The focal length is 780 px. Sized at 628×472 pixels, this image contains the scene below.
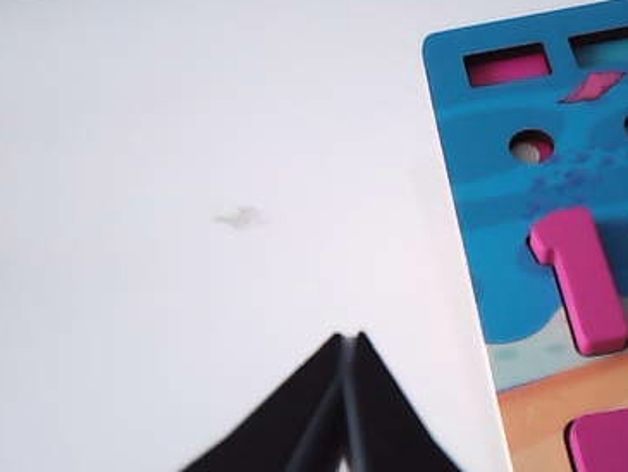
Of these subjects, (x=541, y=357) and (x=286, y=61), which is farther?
(x=286, y=61)

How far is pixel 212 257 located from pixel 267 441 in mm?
192

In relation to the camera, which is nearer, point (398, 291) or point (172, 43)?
point (398, 291)

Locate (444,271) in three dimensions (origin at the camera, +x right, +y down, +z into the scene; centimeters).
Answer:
(4.1, 1.1, 24.5)

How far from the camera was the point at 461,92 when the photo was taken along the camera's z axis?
0.741 ft

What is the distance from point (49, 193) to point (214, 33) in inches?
5.35

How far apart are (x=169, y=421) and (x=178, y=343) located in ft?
0.095

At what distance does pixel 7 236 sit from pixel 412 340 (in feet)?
0.539

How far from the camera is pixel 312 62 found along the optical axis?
1.217 feet

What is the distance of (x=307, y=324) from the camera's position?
239mm

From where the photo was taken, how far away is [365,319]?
0.236 meters

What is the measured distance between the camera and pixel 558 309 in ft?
0.605

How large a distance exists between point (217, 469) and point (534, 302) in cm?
12.6

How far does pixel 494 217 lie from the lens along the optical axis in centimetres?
20.1

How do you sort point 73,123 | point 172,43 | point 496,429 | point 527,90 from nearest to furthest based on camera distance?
point 496,429 → point 527,90 → point 73,123 → point 172,43

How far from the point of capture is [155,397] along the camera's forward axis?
22.8cm

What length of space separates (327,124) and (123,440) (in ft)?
0.519

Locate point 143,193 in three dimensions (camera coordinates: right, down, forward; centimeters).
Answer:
(-6.5, -1.6, 30.9)

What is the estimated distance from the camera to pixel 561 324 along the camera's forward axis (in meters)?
0.182

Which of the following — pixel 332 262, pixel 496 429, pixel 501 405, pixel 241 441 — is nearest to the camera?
pixel 241 441

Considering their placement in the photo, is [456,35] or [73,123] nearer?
[456,35]

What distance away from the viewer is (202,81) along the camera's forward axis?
14.70 inches

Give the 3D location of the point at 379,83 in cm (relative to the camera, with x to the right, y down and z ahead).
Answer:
(2.9, -6.8, 34.5)
